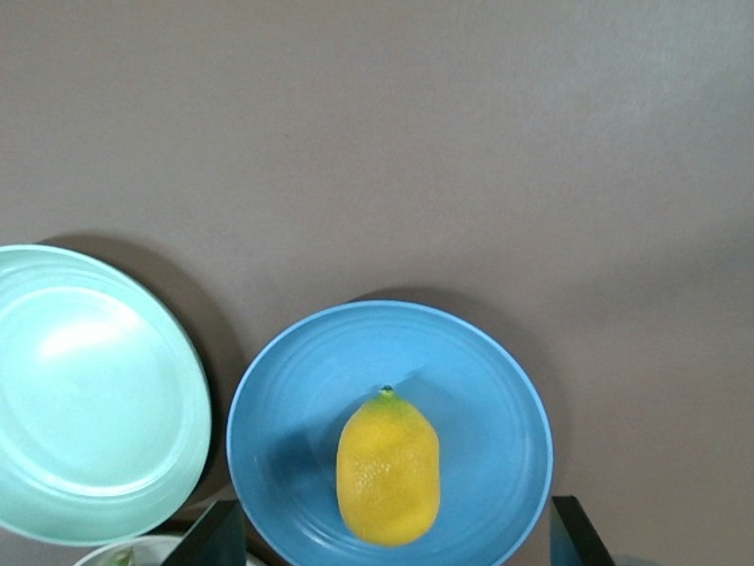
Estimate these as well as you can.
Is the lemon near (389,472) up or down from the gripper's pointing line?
down
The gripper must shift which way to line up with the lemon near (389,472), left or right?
left
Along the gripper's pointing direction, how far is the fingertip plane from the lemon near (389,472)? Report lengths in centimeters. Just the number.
10.6
